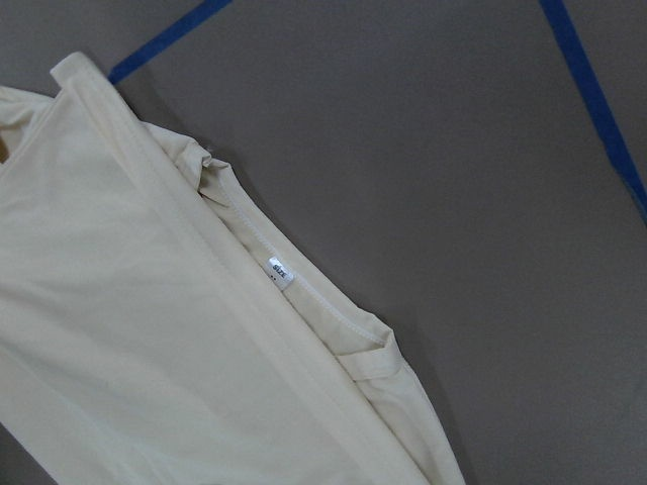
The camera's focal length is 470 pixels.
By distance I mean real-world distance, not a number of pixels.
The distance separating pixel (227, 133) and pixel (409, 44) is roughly five inches.
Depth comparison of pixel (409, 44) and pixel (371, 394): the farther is pixel (371, 394).
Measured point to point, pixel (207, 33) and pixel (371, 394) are ten inches apart.
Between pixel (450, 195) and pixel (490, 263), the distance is two inches.
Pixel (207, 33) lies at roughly twelve inches from the camera.
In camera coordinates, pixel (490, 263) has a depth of eleven inches.
